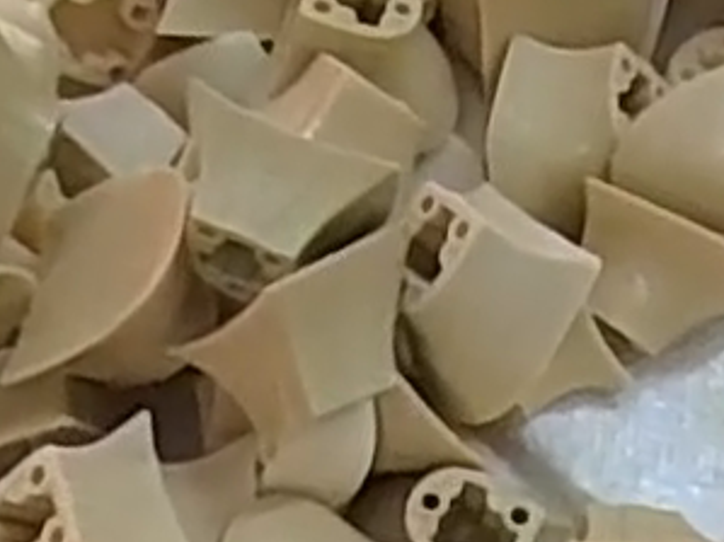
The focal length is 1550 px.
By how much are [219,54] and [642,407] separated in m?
0.128

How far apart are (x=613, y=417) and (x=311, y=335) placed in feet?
0.304

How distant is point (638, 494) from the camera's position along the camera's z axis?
33.2 centimetres

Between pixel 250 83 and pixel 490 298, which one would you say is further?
pixel 250 83

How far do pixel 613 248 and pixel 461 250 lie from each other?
0.167ft

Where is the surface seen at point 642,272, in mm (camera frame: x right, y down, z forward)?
(63, 0, 342)

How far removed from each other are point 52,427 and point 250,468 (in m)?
0.039

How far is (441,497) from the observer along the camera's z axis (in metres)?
0.311

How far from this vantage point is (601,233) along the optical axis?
0.342 m

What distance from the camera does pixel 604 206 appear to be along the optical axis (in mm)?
340

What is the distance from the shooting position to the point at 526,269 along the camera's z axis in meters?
0.310

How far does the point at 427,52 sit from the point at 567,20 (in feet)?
0.122

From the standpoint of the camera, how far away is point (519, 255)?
309mm

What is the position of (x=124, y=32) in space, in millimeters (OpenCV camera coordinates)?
(-58, -59, 394)

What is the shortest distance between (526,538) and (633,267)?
0.070 meters

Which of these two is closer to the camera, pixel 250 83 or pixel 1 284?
pixel 1 284

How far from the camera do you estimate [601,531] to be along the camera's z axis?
0.301m

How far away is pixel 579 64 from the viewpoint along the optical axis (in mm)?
357

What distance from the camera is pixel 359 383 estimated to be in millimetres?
293

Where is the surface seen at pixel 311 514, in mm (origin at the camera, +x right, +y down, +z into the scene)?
(-10, 48, 307)
